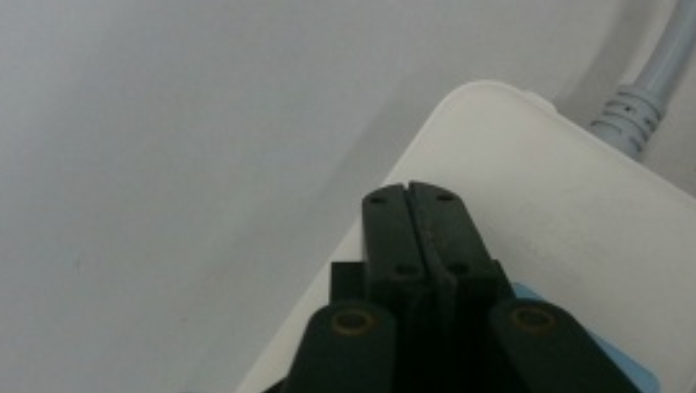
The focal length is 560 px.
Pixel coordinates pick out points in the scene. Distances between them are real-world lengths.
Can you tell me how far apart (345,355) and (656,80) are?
0.106 m

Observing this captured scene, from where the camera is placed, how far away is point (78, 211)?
15.7cm

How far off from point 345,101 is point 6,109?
0.100m

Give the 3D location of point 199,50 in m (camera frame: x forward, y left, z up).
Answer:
(0.159, 0.042, 0.042)

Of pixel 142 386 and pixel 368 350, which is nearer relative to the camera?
pixel 368 350

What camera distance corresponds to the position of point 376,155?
0.148 meters

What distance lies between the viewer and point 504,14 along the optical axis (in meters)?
0.148

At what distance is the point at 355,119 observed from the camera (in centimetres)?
15.0

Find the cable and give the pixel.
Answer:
(676, 26)

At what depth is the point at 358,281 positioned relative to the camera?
0.089 meters

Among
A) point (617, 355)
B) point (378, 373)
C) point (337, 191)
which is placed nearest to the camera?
point (378, 373)

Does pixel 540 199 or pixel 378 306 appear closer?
pixel 378 306

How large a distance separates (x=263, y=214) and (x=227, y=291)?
0.022 meters

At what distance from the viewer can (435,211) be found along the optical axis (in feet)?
0.298

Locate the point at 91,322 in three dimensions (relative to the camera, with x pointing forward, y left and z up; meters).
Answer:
(0.152, 0.069, -0.034)

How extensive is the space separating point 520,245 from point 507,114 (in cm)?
2.8

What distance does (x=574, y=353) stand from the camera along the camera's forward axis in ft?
0.210

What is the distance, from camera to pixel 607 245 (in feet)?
0.363
